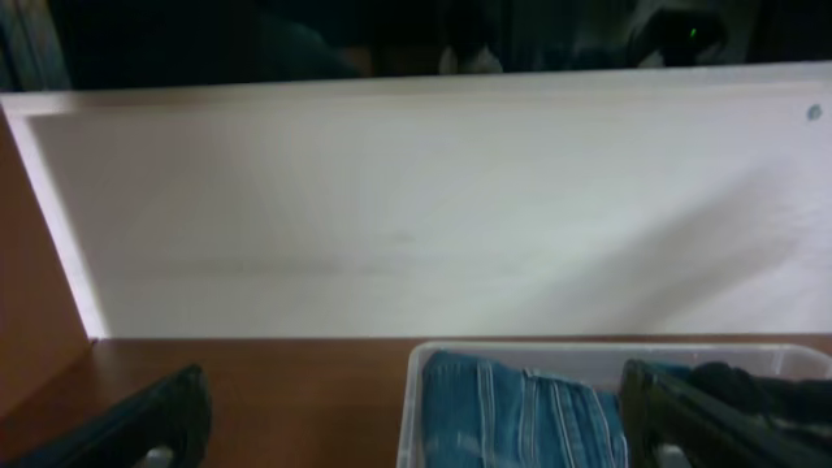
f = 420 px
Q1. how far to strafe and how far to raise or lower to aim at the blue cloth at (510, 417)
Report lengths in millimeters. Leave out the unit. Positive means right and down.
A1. [79, 228]

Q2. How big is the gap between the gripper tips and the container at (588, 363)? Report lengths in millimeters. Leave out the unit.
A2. 386

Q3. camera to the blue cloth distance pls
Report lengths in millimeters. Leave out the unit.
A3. 362

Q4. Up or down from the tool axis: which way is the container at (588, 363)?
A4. down

